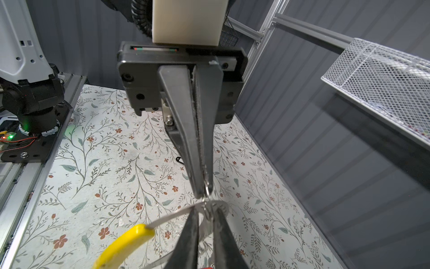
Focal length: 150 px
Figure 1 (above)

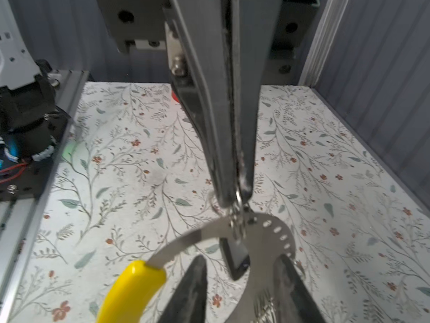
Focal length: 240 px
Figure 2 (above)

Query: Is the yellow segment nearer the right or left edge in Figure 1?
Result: Left.
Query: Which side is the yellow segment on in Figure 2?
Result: Left.
